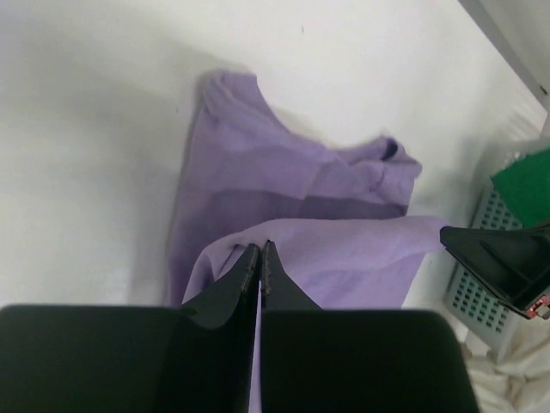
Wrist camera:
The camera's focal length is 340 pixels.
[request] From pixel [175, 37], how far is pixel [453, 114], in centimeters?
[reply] The distance is about 33.7 cm.
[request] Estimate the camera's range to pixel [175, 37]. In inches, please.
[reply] I'd say 6.9 in.
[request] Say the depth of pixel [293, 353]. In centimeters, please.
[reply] The camera is 3.1 cm from pixel [293, 353].
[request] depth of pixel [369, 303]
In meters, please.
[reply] It's about 0.322 m away.
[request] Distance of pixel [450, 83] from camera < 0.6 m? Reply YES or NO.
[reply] YES
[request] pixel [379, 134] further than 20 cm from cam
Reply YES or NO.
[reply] YES
